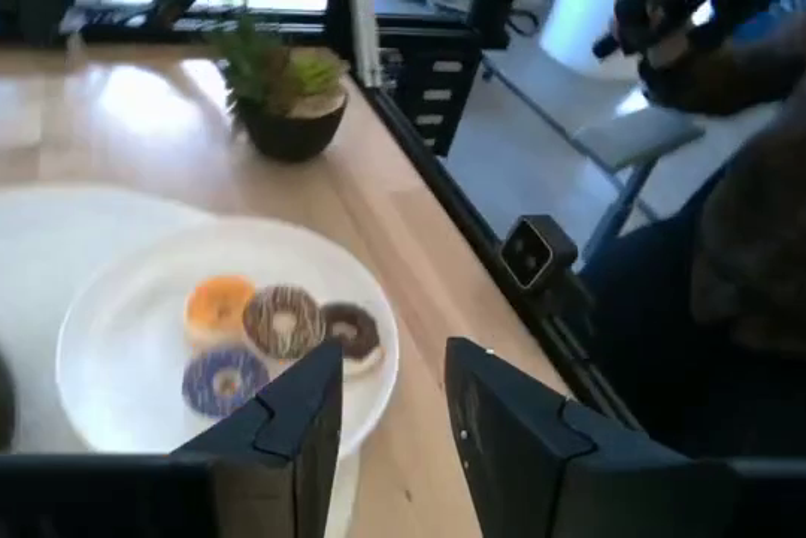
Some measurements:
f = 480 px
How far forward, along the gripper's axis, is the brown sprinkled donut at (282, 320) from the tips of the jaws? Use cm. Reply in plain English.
Estimated 16.8 cm.
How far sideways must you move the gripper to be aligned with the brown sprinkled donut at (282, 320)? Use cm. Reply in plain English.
From here, 5.4 cm left.
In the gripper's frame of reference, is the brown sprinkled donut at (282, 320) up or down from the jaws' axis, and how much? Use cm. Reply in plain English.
It's 7.0 cm down in the gripper's frame.
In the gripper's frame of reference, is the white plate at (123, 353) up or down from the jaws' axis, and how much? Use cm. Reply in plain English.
Go 8.9 cm down.
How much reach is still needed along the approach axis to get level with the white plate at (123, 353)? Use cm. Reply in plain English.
The white plate is 16.0 cm ahead.
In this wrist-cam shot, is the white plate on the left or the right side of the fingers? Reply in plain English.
My answer: left.
